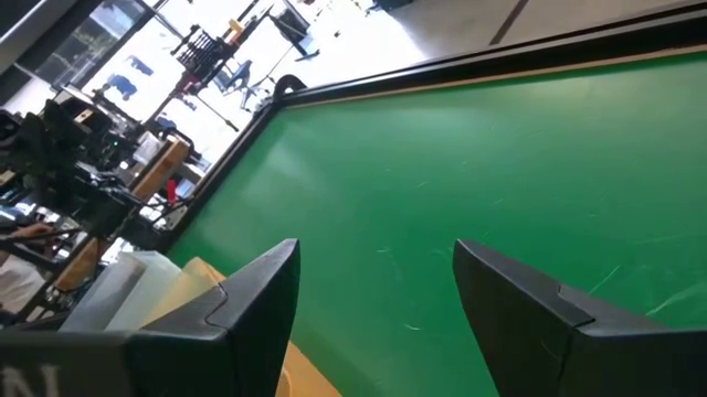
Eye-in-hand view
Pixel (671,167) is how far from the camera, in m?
roughly 0.178 meters

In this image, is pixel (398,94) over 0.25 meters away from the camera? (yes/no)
yes

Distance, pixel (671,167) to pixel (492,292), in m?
roughly 0.159 meters

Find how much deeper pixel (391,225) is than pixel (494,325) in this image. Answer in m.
roughly 0.208 meters

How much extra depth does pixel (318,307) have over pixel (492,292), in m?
roughly 0.206 meters

